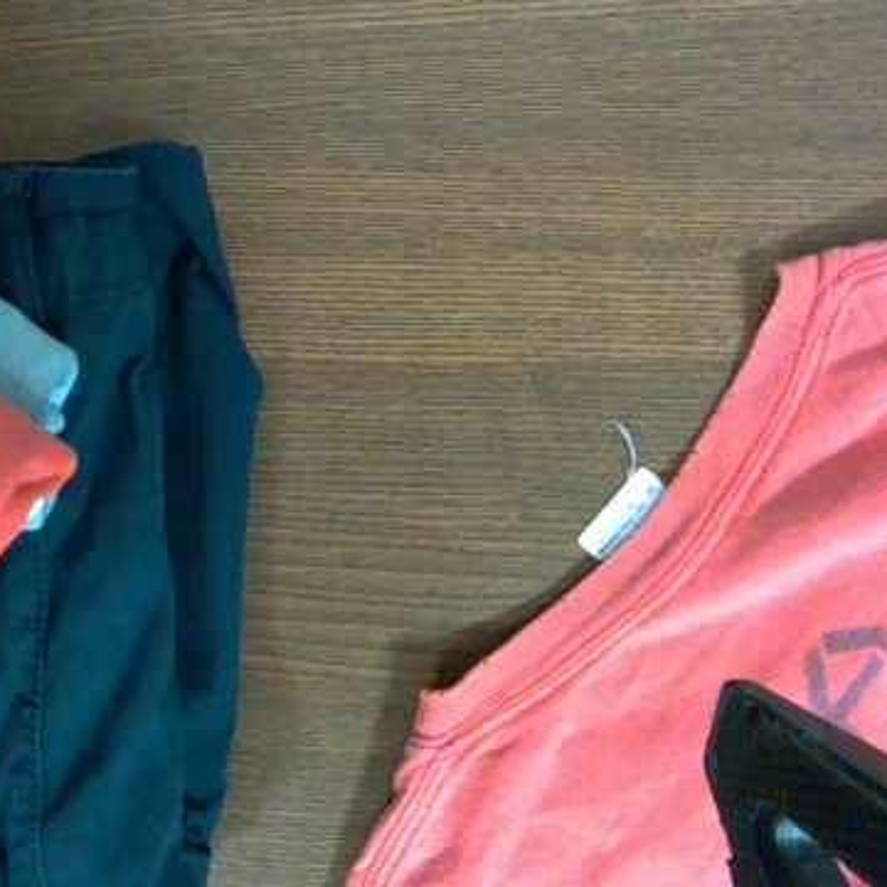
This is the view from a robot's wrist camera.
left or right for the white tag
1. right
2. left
1
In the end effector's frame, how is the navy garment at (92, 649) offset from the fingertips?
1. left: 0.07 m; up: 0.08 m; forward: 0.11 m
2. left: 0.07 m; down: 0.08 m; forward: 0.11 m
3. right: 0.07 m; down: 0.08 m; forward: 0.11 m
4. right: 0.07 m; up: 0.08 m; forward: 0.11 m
2
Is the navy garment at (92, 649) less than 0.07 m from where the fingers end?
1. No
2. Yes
1
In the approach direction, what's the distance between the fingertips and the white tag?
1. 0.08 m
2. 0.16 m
2
